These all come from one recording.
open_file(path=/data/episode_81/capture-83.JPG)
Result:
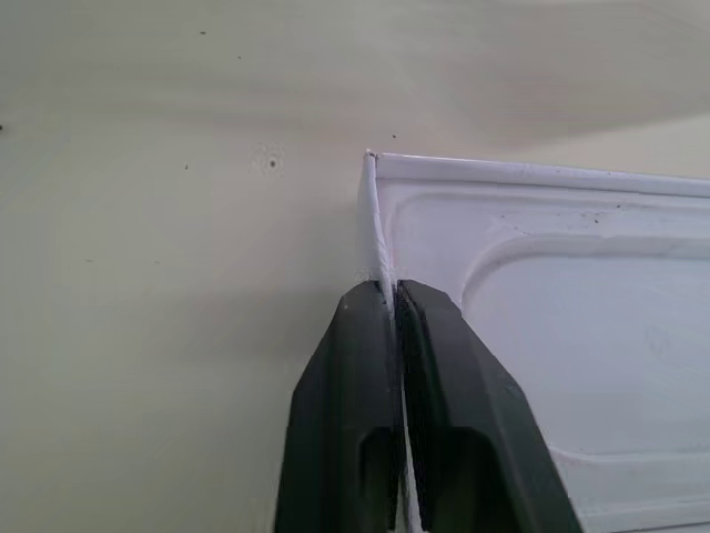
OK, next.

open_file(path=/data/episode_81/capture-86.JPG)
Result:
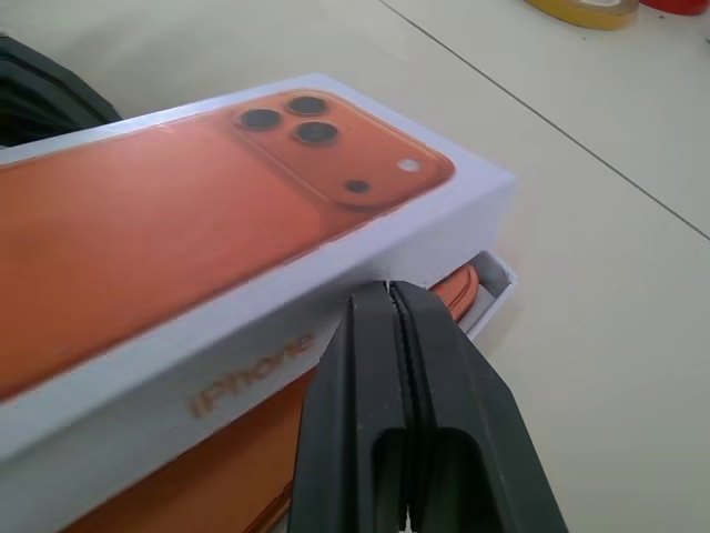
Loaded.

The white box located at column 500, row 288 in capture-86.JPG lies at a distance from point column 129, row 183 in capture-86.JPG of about 12.1 cm.
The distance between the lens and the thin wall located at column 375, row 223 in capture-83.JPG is 10.1 cm.
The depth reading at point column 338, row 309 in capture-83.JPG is 8.0 cm.
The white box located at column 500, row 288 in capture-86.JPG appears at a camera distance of 15.3 cm.
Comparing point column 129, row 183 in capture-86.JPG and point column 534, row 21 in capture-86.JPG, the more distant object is point column 534, row 21 in capture-86.JPG.
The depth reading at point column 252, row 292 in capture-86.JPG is 8.9 cm.
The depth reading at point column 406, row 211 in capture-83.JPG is 11.5 cm.
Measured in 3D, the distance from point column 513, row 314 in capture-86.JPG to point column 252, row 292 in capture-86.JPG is 10.4 cm.
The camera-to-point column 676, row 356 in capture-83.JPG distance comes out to 11.7 cm.
